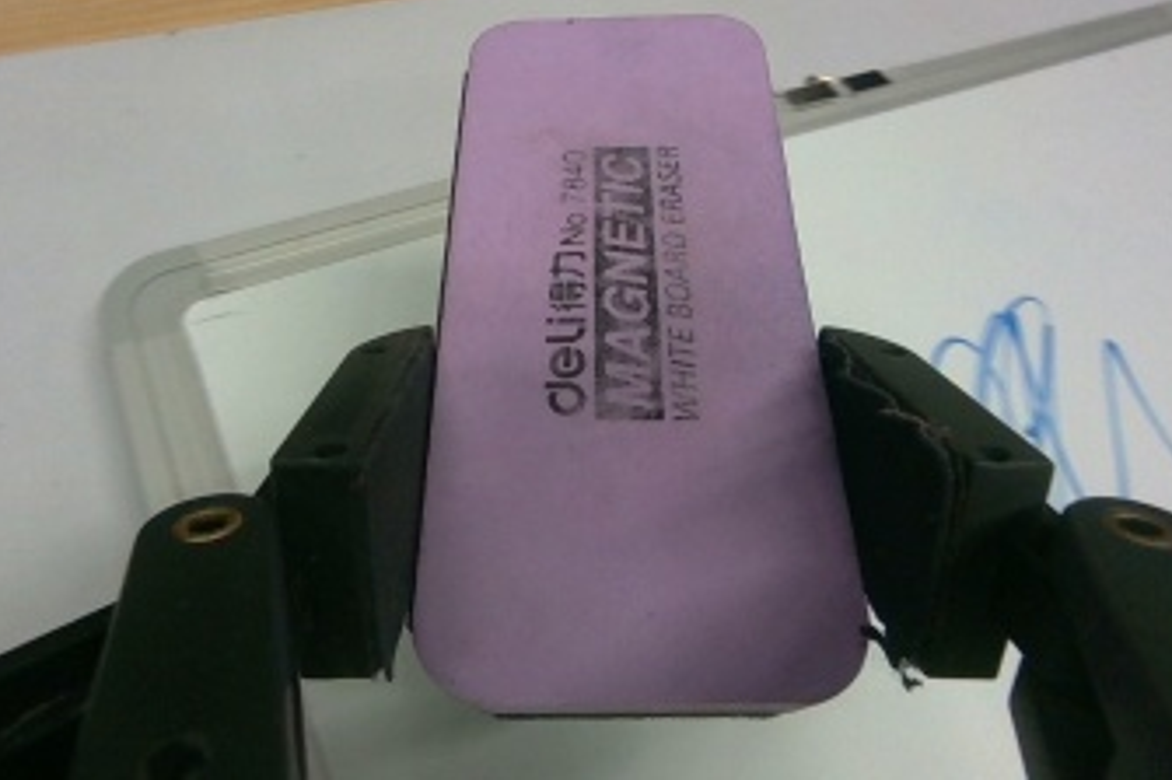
the whiteboard @ (1044, 218) camera depth (cm): 24.3
the purple eraser observed depth (cm): 8.2
width of the purple eraser in scene (cm): 4.6
the whiteboard @ (1044, 218)–the purple eraser @ (641, 585) distance (cm): 23.0
